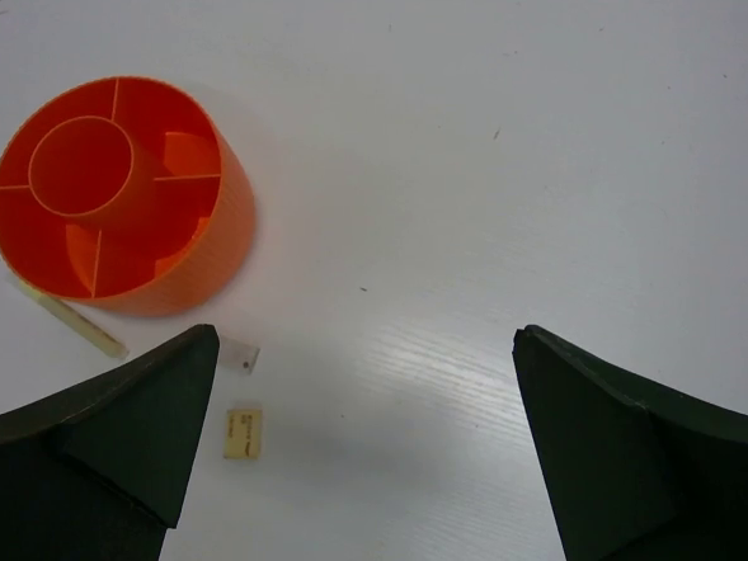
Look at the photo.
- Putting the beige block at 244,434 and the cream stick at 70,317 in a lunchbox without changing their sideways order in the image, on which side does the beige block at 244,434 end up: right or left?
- Right
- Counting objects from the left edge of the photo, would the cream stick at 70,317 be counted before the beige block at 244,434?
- Yes
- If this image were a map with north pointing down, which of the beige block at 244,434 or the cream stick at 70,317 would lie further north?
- The beige block
